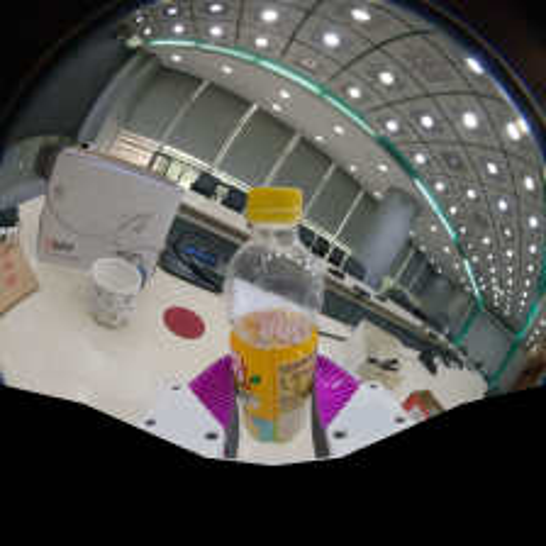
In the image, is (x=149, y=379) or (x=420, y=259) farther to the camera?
(x=420, y=259)

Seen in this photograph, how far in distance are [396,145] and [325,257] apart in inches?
165.93

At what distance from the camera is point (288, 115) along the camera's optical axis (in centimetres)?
376.5

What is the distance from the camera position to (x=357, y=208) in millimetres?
6261

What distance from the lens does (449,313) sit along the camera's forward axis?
719.3 centimetres

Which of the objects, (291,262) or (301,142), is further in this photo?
(301,142)

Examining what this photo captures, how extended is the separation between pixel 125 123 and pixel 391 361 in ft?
18.852

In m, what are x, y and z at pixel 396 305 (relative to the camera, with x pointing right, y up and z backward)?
(2.058, -0.561, -3.122)

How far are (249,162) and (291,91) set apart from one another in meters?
2.227

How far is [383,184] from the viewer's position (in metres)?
4.511

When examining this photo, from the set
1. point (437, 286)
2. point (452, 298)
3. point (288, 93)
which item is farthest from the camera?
point (437, 286)

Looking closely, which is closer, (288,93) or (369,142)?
(288,93)

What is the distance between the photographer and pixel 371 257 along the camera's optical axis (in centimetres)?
439.7

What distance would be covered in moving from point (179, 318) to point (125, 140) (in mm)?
5280

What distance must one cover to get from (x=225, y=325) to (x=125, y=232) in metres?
0.299

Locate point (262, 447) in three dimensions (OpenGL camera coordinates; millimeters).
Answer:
(-16, -253, -228)

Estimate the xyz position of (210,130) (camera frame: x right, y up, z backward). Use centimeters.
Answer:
(-142.9, 324.9, -392.4)

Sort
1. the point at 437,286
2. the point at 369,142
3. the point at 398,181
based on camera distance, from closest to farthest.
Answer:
1. the point at 369,142
2. the point at 398,181
3. the point at 437,286

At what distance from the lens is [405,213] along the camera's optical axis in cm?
403.0

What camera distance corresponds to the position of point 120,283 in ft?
1.020

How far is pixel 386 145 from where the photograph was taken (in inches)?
110.11

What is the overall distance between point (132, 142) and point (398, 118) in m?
5.172

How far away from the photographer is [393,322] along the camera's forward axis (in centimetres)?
264.7
